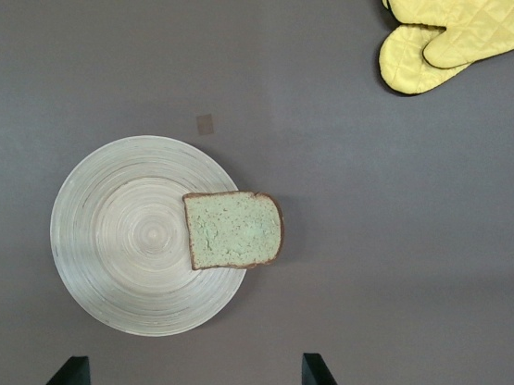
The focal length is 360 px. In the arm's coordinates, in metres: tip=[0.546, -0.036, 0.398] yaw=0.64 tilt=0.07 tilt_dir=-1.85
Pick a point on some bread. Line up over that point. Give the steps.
Bread: at (233, 230)
Where the gripper would land: (226, 237)
Gap right in the picture ~ 0.012 m
Gap up in the picture ~ 0.009 m
Picture right, in the arm's axes = (cos(yaw), sin(yaw)) = (cos(0.64), sin(0.64)) = (0.802, 0.597)
Picture up, in the arm's axes = (-sin(yaw), cos(yaw)) = (-0.597, 0.802)
Move = gap right * picture right + gap up * picture up = 0.012 * (0.802, 0.597) + 0.009 * (-0.597, 0.802) = (0.004, 0.014) m
New position = tip + move = (0.546, -0.036) + (0.004, 0.014) = (0.550, -0.022) m
Length of the move = sqrt(0.004**2 + 0.014**2) = 0.015 m
Lined up before the move (within 0.02 m)? 0.015 < 0.02, so yes
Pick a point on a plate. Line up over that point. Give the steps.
Plate: at (120, 236)
Where the gripper would land: (226, 237)
Gap right in the picture ~ -0.168 m
Gap up in the picture ~ -0.002 m
Picture right, in the arm's axes = (cos(yaw), sin(yaw)) = (cos(0.64), sin(0.64)) = (0.802, 0.597)
Picture up, in the arm's axes = (-sin(yaw), cos(yaw)) = (-0.597, 0.802)
Move = gap right * picture right + gap up * picture up = -0.168 * (0.802, 0.597) + (-0.002) * (-0.597, 0.802) = (-0.134, -0.102) m
New position = tip + move = (0.546, -0.036) + (-0.134, -0.102) = (0.412, -0.138) m
Length of the move = sqrt((-0.134)**2 + (-0.102)**2) = 0.168 m
Lined up before the move (within 0.02 m)? 0.168 >= 0.02, so no
